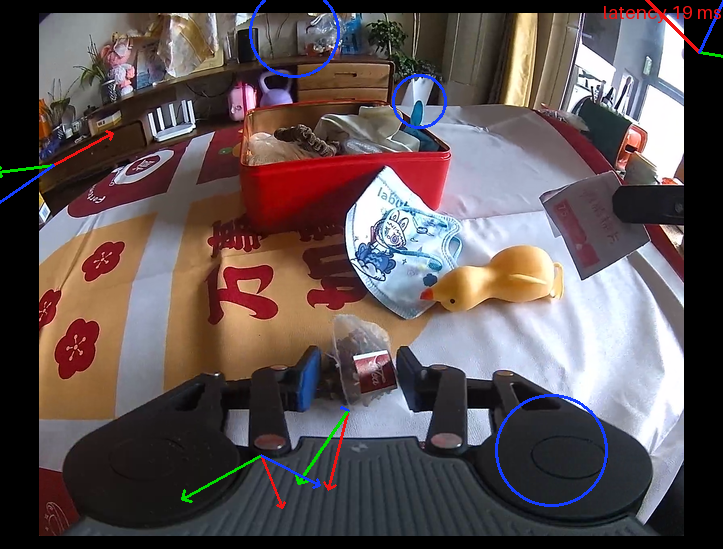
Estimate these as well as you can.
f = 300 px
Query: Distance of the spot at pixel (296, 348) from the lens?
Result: About 17 cm.
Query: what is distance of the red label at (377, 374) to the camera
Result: About 13 cm.
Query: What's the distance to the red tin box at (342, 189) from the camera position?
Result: About 22 cm.
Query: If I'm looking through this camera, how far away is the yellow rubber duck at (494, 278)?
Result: About 18 cm.
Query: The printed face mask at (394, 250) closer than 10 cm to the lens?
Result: No.
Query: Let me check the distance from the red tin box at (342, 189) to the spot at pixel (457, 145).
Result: About 27 cm.
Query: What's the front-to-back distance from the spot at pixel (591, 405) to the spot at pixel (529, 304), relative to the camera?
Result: About 5 cm.
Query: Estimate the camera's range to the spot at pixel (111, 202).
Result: About 27 cm.
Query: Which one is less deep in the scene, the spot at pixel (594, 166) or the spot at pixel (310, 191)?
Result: The spot at pixel (310, 191).
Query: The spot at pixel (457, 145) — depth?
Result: About 40 cm.
